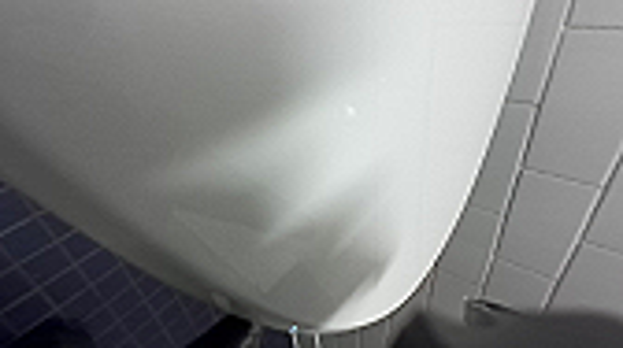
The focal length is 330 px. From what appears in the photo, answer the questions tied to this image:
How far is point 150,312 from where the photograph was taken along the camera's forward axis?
0.638m

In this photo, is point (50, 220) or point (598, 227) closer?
point (598, 227)

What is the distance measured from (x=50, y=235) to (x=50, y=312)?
0.126 metres

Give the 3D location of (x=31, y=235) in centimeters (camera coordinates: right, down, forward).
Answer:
(-37.4, 7.1, 45.0)

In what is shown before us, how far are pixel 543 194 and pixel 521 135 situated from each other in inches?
3.09

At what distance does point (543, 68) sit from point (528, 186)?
0.139 m

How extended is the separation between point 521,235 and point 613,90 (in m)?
0.201

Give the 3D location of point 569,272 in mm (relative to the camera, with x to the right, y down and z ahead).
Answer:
(329, 112, 413)

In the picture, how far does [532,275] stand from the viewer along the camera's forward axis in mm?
451

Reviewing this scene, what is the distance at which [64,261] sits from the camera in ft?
1.615

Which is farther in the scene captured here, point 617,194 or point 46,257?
point 46,257

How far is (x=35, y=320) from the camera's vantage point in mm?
481

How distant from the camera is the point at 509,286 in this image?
0.484m

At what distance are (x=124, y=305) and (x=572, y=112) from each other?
708 millimetres

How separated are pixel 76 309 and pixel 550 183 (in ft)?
2.261

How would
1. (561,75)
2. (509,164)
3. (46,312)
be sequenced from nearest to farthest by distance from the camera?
(561,75), (509,164), (46,312)

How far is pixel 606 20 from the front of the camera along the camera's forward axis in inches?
11.10

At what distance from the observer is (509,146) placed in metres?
0.386

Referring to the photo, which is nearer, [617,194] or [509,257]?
[617,194]

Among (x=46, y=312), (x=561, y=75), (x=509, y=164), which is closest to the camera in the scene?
(x=561, y=75)

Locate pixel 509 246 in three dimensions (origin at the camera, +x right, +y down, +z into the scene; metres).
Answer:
(0.277, 0.087, 0.451)

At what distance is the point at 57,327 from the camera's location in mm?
509

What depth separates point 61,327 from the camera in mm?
513
